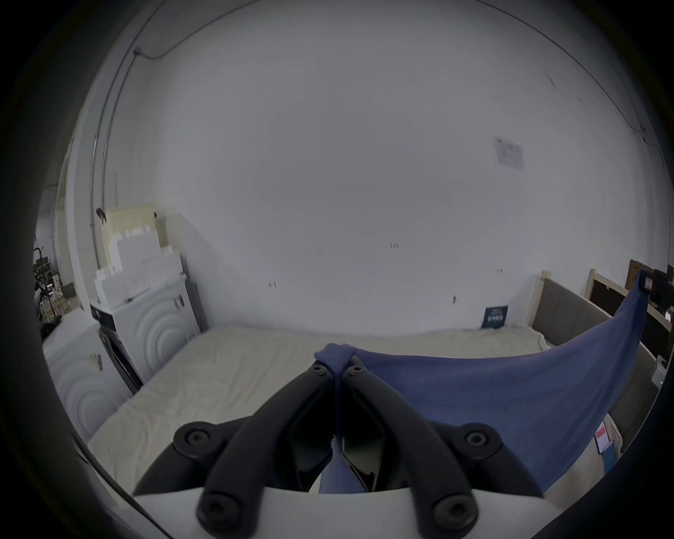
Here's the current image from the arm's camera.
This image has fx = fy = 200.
**How far off is the spot at pixel (273, 296) from whoever took this picture? (Unit: inches)**
42.2 in

**Camera distance of the spot at pixel (228, 281)? (Unit: inches)**
43.2 in

**What is the depth value of the spot at pixel (374, 145)? (Unit: inches)**
30.7 in

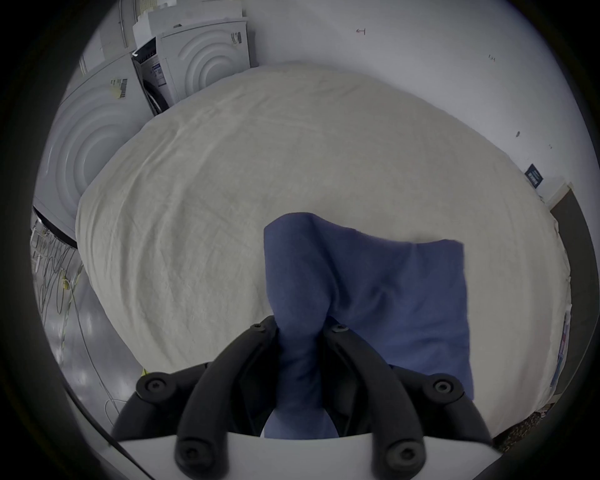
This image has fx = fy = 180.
**How far off is the spot at pixel (367, 310) from whoever took this picture? (Unit: inches)**
5.3 in

**Camera distance of the spot at pixel (323, 151)? (Unit: inches)**
9.4 in

**What is the depth value of the spot at pixel (266, 197)? (Unit: inches)**
7.9 in

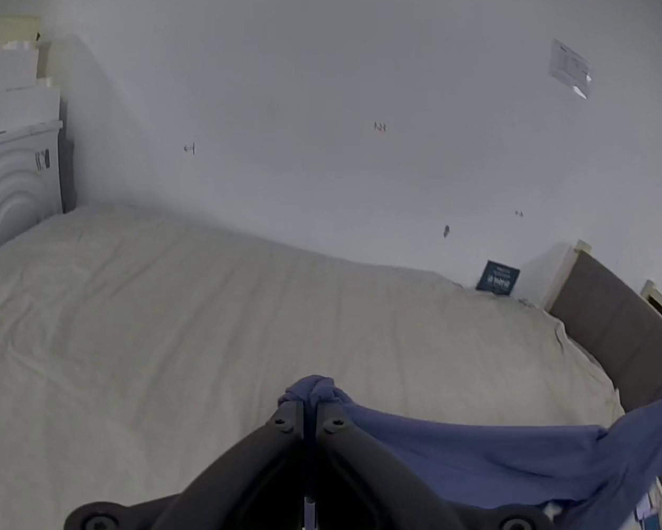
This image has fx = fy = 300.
**How far off is the spot at pixel (146, 440) from whoever took this picture? (Unit: inches)**
12.8 in

**Camera distance of the spot at pixel (141, 410)? (Unit: inches)**
14.3 in

**What is the depth value of the spot at pixel (152, 295)? (Unit: inches)**
23.8 in

